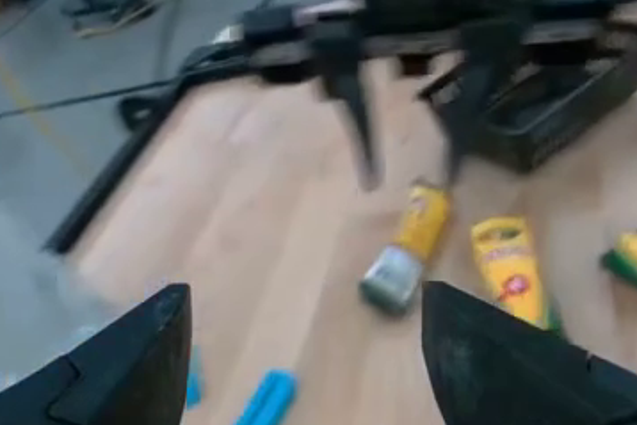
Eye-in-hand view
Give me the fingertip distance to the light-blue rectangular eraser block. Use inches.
roughly 10.5 inches
